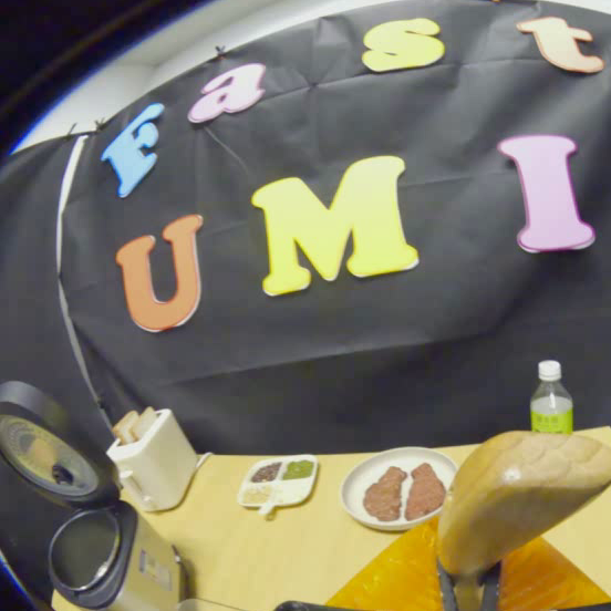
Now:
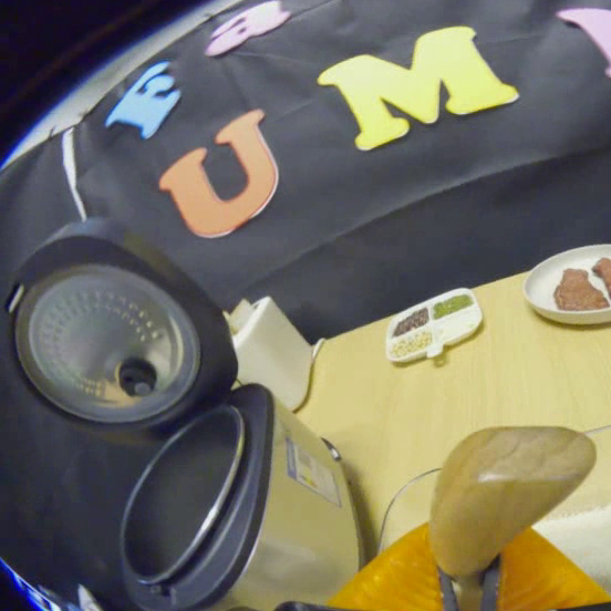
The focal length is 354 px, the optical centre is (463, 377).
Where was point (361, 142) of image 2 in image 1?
[267, 285]
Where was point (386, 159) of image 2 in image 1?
[286, 309]
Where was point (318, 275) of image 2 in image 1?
[218, 396]
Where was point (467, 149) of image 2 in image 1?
[355, 317]
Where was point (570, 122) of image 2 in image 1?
[458, 303]
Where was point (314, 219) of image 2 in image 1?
[222, 349]
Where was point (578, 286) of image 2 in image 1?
[388, 488]
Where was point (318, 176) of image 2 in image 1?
[230, 306]
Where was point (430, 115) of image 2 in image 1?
[330, 271]
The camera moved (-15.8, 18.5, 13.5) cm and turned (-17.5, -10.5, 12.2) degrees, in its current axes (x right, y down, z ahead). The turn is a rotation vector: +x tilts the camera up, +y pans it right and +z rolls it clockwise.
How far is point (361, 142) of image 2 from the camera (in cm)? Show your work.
Match in image 1: (267, 285)
Lens distortion: too large to triangulate
Depth ≈ 53.4 cm
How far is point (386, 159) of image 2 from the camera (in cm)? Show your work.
Match in image 1: (286, 309)
Lens distortion: too large to triangulate
Depth ≈ 56.5 cm
